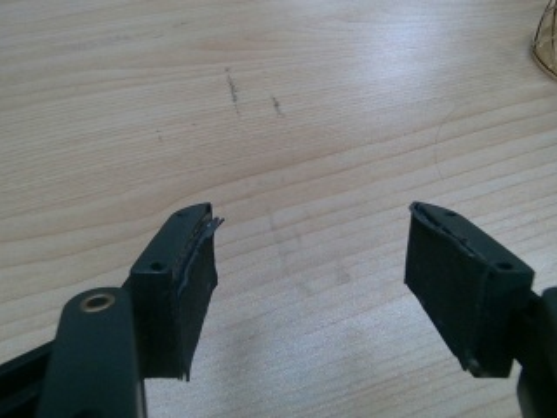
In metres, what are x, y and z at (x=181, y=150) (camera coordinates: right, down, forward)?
(-0.048, -0.029, 0.189)

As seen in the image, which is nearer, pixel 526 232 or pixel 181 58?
pixel 526 232

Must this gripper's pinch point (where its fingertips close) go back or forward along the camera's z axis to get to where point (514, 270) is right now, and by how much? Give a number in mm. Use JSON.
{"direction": "back", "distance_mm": 44}

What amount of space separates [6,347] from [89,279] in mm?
37

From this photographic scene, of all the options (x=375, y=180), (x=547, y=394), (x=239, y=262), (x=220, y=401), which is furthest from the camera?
(x=375, y=180)

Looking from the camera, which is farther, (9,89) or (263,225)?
(9,89)

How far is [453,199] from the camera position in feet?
0.558

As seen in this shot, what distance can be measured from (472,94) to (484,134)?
0.029 metres

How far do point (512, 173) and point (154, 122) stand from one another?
0.588 ft

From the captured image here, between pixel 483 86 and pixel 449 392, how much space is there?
0.534 feet

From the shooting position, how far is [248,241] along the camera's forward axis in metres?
0.161

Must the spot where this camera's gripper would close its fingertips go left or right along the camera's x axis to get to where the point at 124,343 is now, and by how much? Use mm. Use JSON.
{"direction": "left", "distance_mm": 31}

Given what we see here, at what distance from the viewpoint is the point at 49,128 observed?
0.651 feet

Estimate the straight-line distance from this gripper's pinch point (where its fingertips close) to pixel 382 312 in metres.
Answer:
0.054

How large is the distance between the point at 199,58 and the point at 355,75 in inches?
3.69

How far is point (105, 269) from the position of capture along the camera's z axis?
0.155 metres

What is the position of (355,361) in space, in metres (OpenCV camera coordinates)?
(0.027, 0.054, 0.134)

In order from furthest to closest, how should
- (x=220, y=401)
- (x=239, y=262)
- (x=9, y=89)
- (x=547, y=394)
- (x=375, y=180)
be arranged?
1. (x=9, y=89)
2. (x=375, y=180)
3. (x=239, y=262)
4. (x=220, y=401)
5. (x=547, y=394)

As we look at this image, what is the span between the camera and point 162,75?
219 millimetres

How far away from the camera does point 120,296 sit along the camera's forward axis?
6.8 centimetres

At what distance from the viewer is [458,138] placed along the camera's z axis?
0.621 feet

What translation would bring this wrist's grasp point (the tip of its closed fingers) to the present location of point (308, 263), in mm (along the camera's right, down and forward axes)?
(5, 15, 41)

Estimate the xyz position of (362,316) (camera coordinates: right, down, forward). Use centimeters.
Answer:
(3.2, 4.0, 14.3)

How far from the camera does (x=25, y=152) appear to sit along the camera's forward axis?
0.190 metres

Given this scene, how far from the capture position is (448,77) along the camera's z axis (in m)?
0.214

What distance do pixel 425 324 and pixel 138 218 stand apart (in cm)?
12.6
